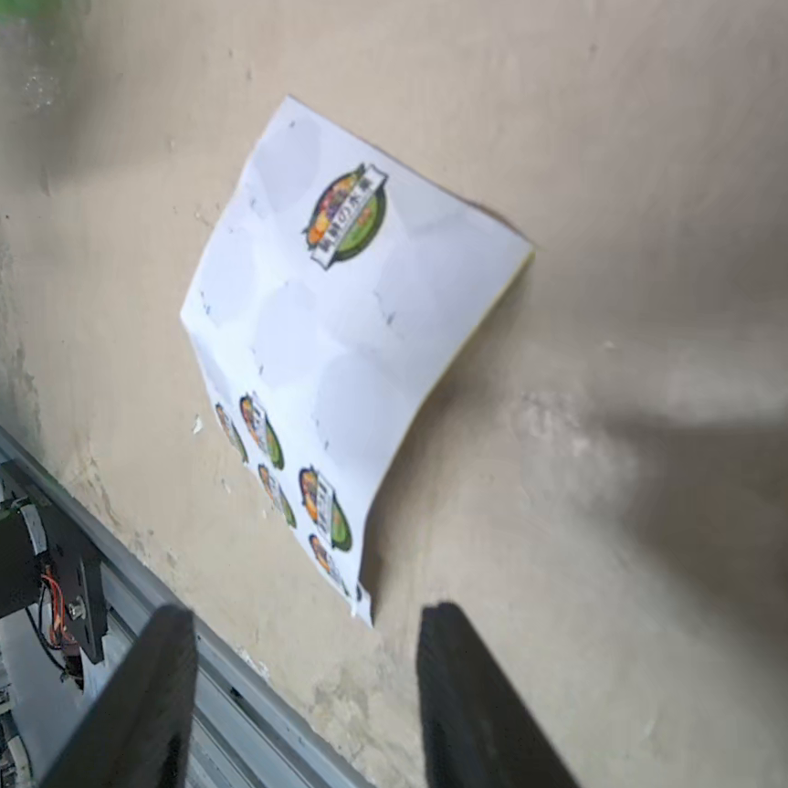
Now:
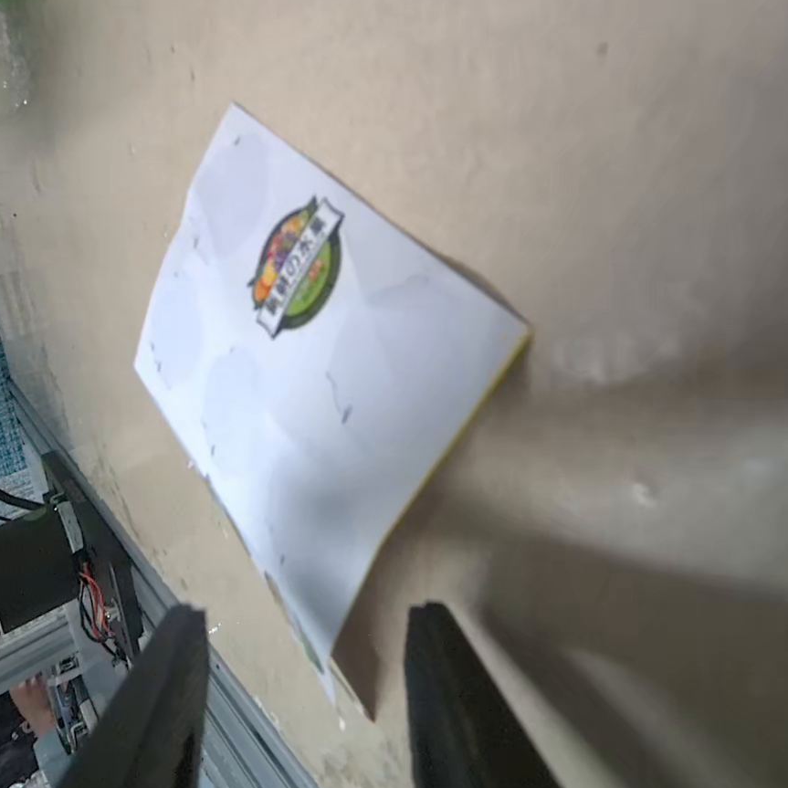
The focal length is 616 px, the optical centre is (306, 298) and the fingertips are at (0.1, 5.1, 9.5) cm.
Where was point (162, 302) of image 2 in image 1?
[216, 255]
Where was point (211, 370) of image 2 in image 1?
[265, 302]
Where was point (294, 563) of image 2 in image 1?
[338, 445]
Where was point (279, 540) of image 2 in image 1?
[324, 429]
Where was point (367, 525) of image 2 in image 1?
[407, 399]
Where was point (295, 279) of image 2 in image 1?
[346, 224]
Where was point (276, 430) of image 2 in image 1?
[327, 338]
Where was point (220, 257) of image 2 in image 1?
[276, 213]
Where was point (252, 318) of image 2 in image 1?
[307, 256]
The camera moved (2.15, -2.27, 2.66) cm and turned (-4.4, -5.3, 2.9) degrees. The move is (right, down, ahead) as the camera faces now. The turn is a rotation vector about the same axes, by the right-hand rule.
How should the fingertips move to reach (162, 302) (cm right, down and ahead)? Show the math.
Same point in image 1: (216, 255)
Lens distortion: small
With the camera's turn undone = (216, 255) rotated by (4.4, 5.3, -2.9) degrees = (270, 211)
Disparity in x = 270 - 162 = 108 px
Pixels from centre = 270 - 306 = -36 px
Depth = (focal length · move right - pixels from centre · move ahead) / disparity = (616 · 2.15 - (-36) · 2.66) / 108 = (1324.4 - (-95.76)) / 108 = 1420.16 / 108 = 13.1 cm
Right of the camera = (x - centre x) · depth / focal length = (162 - 306) · 13.1 / 616 = -3.1 cm
Down from the camera = (y - centre y) · depth / focal length = (302 - 298) · 13.1 / 616 = 0.1 cm
From the fingertips = (right, down, depth) - fingertips = (-3.1, 0.1, 13.1) - (0.1, 5.1, 9.5) = (-3.2, -5.0, 3.6) cm
Between the fingers? no
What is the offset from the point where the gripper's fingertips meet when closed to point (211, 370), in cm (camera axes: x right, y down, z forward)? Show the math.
Same point in image 1: (265, 302)
Lens distortion: small
With the camera's turn undone = (265, 302) rotated by (4.4, 5.3, -2.9) degrees = (321, 255)
Disparity in y = 255 - 370 = -115 px
Pixels from centre = 255 - 298 = -43 px
Depth = (focal length · move down - pixels from centre · move ahead) / disparity = (616 · (-2.27) - (-43) · 2.66) / (-115) = (-1398.32 - (-114.38)) / (-115) = -1283.94 / (-115) = 11.2 cm
Right of the camera = (x - centre x) · depth / focal length = (211 - 306) · 11.2 / 616 = -1.7 cm
Down from the camera = (y - centre y) · depth / focal length = (370 - 298) · 11.2 / 616 = 1.3 cm
From the fingertips = (right, down, depth) - fingertips = (-1.7, 1.3, 11.2) - (0.1, 5.1, 9.5) = (-1.8, -3.8, 1.7) cm
Between the fingers? no
